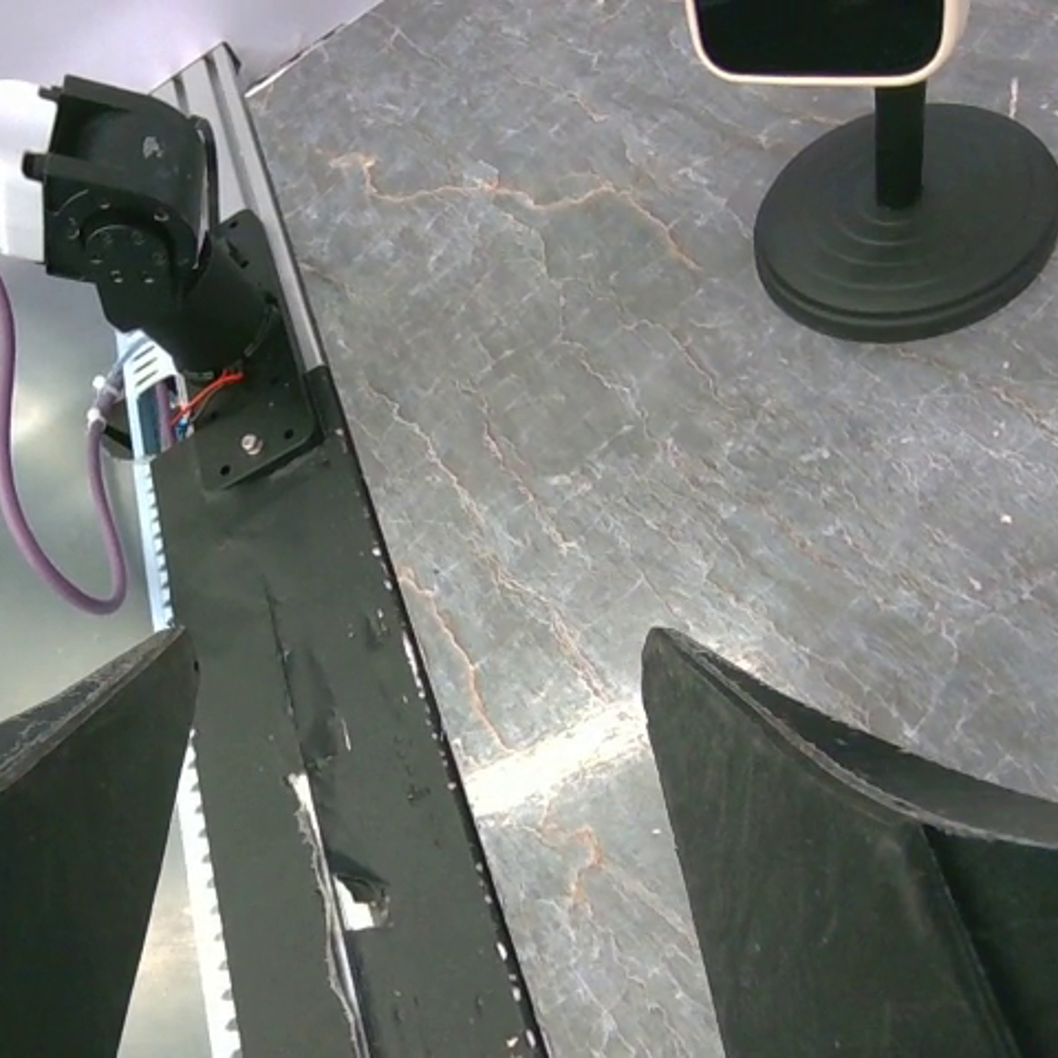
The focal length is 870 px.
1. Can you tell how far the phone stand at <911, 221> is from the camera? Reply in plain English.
The camera sees the phone stand at <911, 221> at a depth of 33.8 cm.
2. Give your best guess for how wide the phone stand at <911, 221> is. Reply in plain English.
Edge to edge, the phone stand at <911, 221> spans 11.3 cm.
